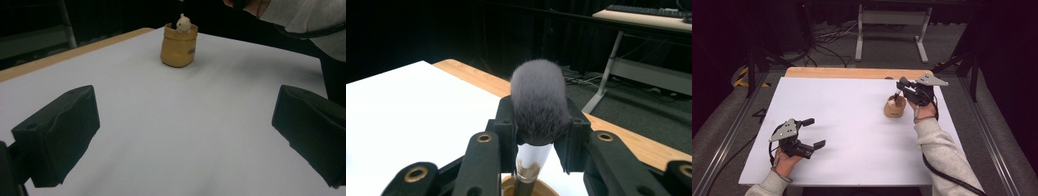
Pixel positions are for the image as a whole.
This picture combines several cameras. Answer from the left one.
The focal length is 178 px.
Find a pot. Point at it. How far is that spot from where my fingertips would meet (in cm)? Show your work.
Where the fingertips would meet: pixel (188, 101), depth ≈ 11.2 cm
Pot: pixel (178, 45), depth ≈ 36.5 cm
Forward = object depth − fingertip depth = 36.5 − 11.2 = 25.3 cm
Right of the fingertips ≈ 0.1 cm
Down from the fingertips ≈ -11.1 cm
Total distance = √(forward² + right² + down²) = √(25.3² + 0.1² + (-11.1)²) = 27.6 cm
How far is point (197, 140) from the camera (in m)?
0.225
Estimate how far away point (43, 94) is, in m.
0.289
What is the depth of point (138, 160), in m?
0.197
